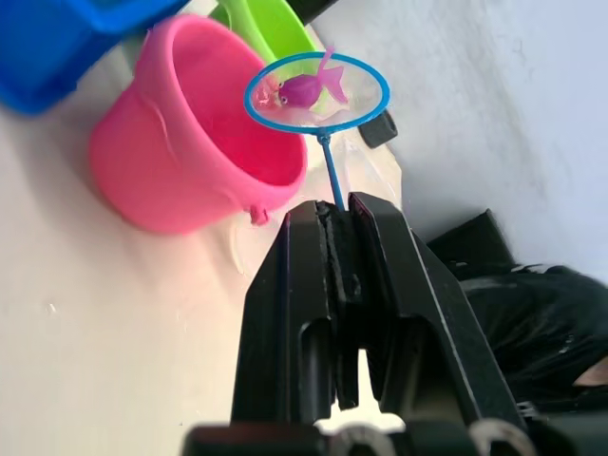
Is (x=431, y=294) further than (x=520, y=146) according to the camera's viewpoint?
No

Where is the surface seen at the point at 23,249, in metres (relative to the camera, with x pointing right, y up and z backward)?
(-0.137, -0.012, -0.178)

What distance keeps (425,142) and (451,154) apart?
0.066m

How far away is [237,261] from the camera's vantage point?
290mm

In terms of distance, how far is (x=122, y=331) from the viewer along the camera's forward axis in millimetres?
202

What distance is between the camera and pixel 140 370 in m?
0.202

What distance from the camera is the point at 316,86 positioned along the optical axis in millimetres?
191

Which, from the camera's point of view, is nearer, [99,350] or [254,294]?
[254,294]

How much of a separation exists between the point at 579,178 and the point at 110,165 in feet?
3.007

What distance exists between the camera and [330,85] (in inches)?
7.49

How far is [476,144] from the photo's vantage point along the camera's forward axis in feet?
2.588

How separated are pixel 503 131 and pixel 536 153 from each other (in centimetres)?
8.9

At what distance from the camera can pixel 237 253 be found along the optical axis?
0.951 feet

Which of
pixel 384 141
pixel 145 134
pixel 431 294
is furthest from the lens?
pixel 384 141

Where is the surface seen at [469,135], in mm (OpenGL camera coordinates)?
(347, 189, -781)

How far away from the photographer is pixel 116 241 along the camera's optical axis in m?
0.219

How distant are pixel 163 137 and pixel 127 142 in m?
0.029
